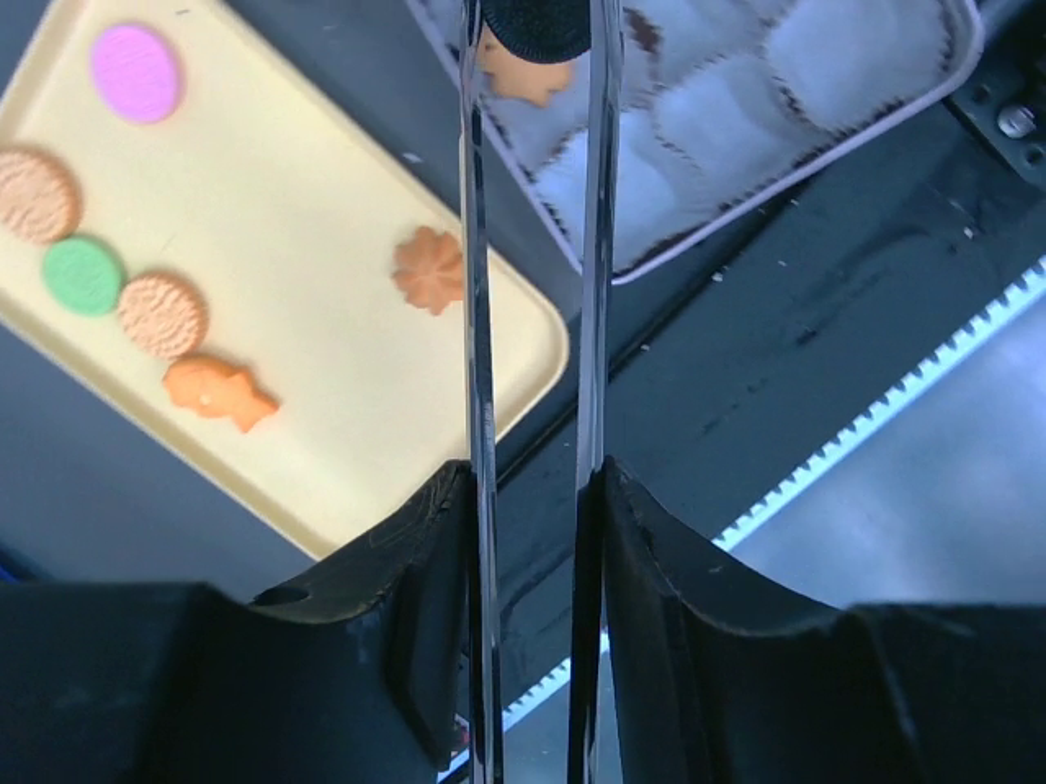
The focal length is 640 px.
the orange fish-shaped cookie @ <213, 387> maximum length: 62 millimeters
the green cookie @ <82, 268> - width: 44 millimeters
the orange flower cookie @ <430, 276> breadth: 37 millimeters
